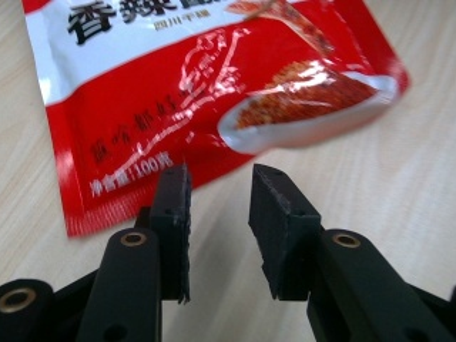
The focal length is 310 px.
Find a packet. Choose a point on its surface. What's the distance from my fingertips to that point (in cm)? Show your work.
Where the fingertips would meet: at (220, 191), depth ≈ 11.4 cm
Packet: at (197, 81), depth ≈ 13.3 cm
Forward = object depth − fingertip depth = 13.3 − 11.4 = 1.9 cm
Right of the fingertips ≈ -0.8 cm
Down from the fingertips ≈ -4.6 cm
Straight-line distance = √(forward² + right² + down²) = √(1.9² + (-0.8)² + (-4.6)²) = 5.0 cm
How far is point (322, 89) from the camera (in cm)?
13.0
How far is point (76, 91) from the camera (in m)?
0.149
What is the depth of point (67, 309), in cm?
6.4
